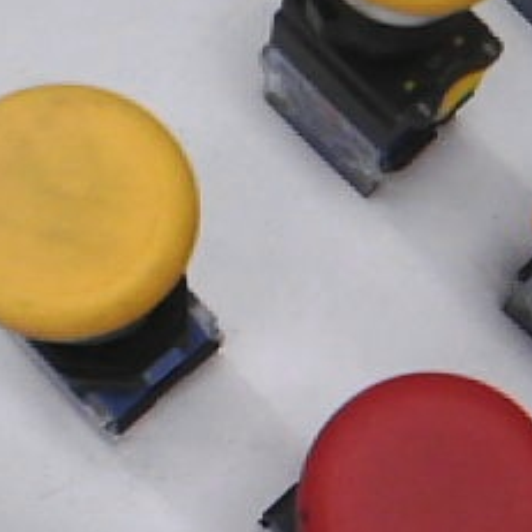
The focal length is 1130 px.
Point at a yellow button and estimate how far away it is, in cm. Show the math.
Position in the image: (63, 199)
Edges: (63, 86), (63, 342)
Apparent span = 342 - 86 = 256 px
Real span: about 3.7 cm
Depth = focal length * real span / apparent span = 1130 * 3.7 / 256 = 16.3 cm
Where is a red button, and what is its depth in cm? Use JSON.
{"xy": [431, 507], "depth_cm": 15.6}
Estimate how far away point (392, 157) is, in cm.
22.6
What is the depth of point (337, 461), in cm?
15.6
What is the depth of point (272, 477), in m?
0.228
